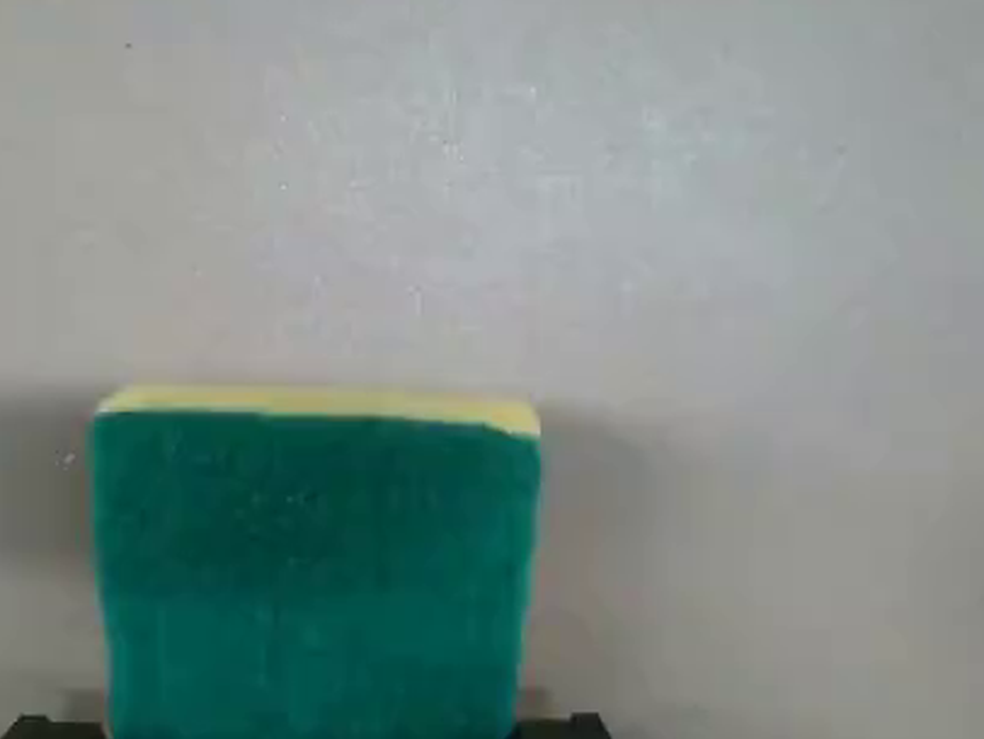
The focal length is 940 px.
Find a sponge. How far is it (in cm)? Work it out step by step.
Pixel: (313, 553)
Opposite edges: (111, 694), (513, 704)
Apparent span = √((513 − 111)² + (704 − 694)²) = 402 px
Real span ≈ 6.2 cm
Distance = focal length × real span ÷ apparent span = 940 × 6.2 ÷ 402 = 14.5 cm
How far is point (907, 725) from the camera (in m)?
0.171
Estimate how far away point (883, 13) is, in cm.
15.7
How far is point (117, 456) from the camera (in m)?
0.139
